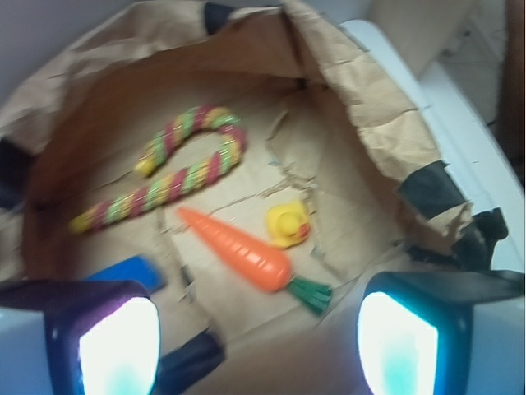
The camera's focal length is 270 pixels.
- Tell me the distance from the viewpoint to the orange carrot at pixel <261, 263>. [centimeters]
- about 18.8 centimeters
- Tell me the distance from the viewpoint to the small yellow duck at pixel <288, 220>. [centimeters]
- about 19.8 centimeters
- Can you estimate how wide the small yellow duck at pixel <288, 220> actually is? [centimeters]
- about 3.0 centimeters
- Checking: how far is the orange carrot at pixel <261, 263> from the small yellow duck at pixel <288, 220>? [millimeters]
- about 37 millimeters
